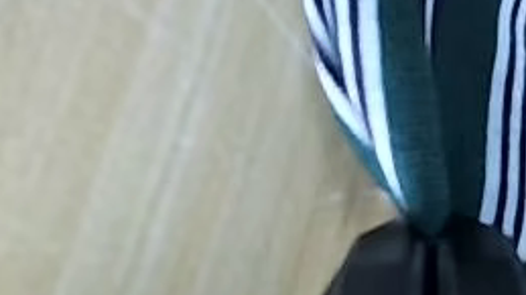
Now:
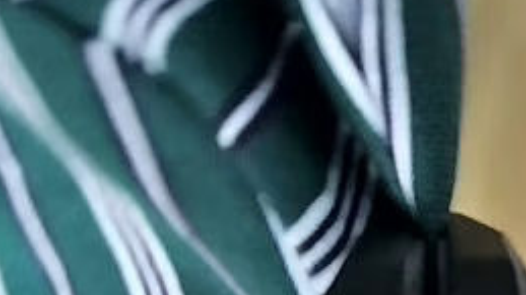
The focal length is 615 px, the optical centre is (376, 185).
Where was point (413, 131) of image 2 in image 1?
moved
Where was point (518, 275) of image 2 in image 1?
on the gripper
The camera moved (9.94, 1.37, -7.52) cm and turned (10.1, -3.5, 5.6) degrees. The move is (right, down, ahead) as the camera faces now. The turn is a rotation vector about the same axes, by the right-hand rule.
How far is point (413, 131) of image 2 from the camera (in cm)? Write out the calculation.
Match in image 1: it moved, so can't triangulate
Depth by eye ≈ 8.8 cm
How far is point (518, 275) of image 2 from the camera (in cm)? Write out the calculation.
Match in image 1: it moves with the camera, so can't triangulate
Depth by eye ≈ 7.4 cm
